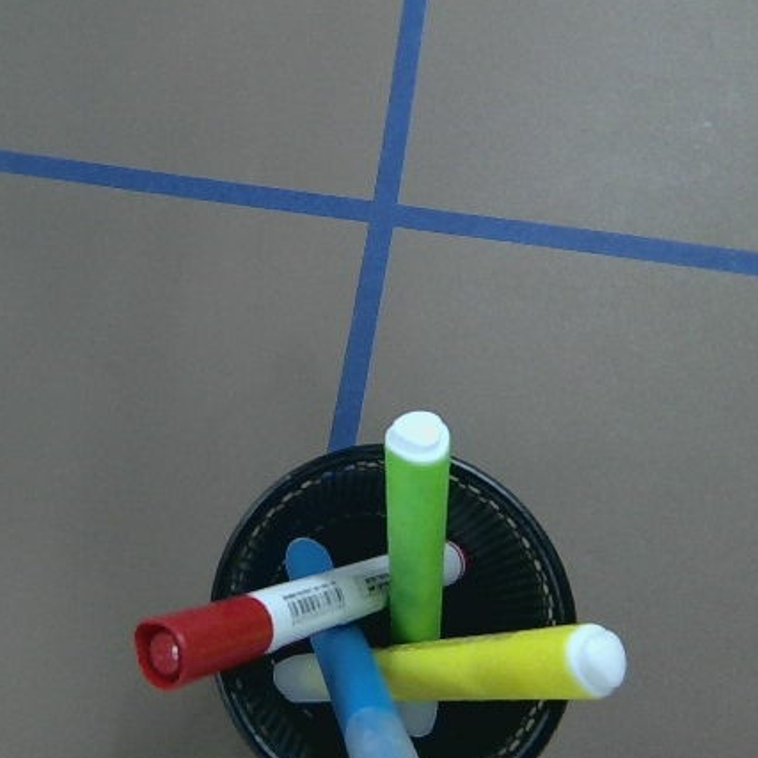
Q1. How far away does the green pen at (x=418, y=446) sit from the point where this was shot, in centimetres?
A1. ~19.1 cm

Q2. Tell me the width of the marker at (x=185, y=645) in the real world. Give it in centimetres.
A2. ~1.4 cm

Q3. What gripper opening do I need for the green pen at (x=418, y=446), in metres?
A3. ~0.014 m

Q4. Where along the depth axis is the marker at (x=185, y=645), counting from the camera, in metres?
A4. ~0.174 m

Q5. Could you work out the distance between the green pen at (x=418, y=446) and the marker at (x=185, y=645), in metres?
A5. ~0.069 m

